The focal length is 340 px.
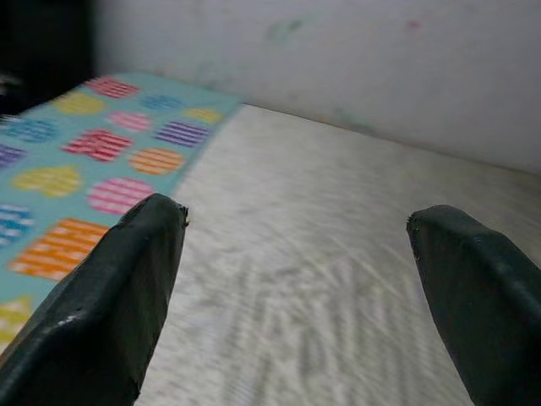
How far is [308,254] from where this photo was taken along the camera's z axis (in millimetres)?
701

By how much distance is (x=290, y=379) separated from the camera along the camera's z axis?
18.85 inches

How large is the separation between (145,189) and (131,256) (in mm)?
750

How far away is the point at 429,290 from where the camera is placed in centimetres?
9.4

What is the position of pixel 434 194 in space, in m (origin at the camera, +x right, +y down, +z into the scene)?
(0.487, -0.010, 1.022)

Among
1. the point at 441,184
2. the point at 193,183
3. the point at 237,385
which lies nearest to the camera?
the point at 237,385

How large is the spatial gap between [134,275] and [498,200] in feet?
4.12

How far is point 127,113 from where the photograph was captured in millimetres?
1036

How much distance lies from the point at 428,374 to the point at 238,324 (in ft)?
0.98

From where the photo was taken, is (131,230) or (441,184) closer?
(131,230)

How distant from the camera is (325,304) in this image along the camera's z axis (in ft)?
1.97

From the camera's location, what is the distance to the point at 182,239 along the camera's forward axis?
3.97 inches

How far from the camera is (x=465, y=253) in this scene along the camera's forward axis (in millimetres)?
75

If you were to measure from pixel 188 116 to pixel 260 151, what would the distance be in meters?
0.28

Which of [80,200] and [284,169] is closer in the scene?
[80,200]

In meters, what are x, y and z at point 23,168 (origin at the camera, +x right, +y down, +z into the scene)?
(-0.528, -0.064, 0.747)

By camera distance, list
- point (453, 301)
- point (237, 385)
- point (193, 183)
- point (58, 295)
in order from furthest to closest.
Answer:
point (193, 183)
point (237, 385)
point (453, 301)
point (58, 295)

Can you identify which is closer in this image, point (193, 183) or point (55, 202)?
point (55, 202)

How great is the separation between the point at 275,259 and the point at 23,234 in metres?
0.45

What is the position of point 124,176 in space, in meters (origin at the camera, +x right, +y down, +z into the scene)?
(-0.330, -0.050, 0.794)

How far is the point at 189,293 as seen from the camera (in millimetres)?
566

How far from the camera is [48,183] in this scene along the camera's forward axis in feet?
2.38

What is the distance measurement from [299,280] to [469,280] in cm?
57.8
